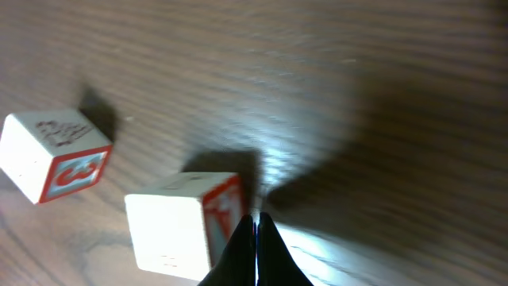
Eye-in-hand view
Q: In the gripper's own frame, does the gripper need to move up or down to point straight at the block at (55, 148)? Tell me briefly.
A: The gripper should go up.
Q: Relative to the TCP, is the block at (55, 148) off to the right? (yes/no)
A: No
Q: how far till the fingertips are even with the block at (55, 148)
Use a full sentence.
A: Along the tool axis, the block at (55, 148) sits beyond the tool tip by 25 millimeters.
